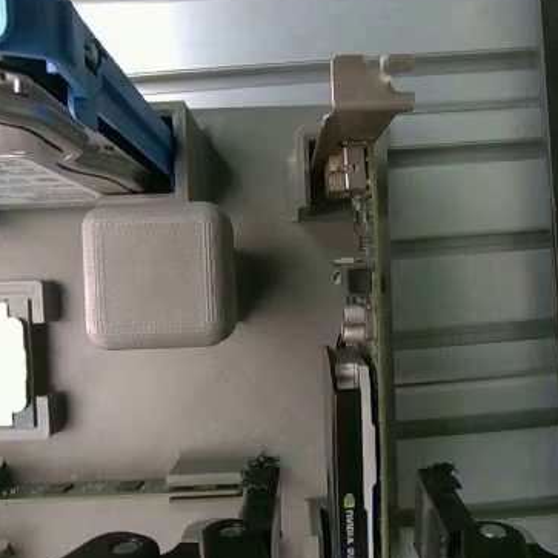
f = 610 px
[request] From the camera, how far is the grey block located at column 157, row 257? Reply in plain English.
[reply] The estimated depth of the grey block located at column 157, row 257 from the camera is 118mm.
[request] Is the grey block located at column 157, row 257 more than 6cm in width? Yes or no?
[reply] no
